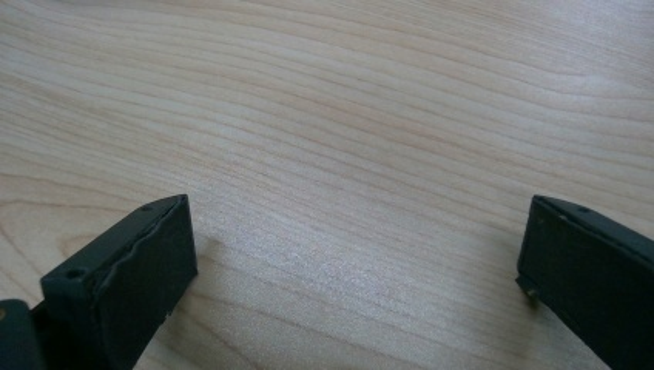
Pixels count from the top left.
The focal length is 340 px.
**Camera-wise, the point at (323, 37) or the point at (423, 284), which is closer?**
The point at (423, 284).

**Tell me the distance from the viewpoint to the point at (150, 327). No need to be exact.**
6 centimetres.

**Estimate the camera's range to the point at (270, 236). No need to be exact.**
10 centimetres.

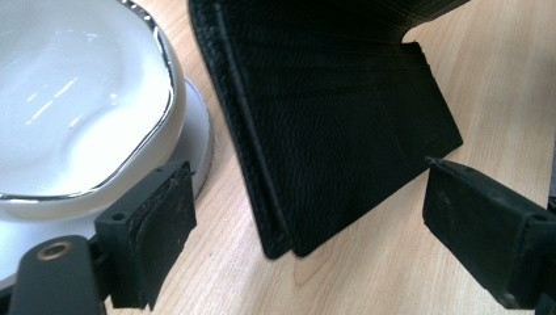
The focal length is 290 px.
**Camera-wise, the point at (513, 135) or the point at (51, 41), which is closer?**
The point at (51, 41).

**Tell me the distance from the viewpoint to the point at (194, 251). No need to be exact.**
19 centimetres.

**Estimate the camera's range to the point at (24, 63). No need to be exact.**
18 centimetres.

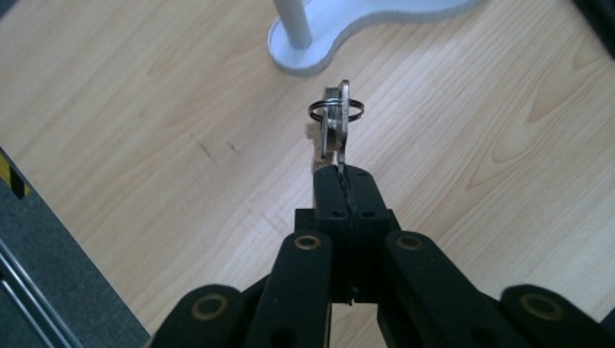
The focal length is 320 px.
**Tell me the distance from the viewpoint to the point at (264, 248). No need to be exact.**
27 centimetres.

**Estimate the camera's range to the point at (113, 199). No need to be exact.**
29 centimetres.

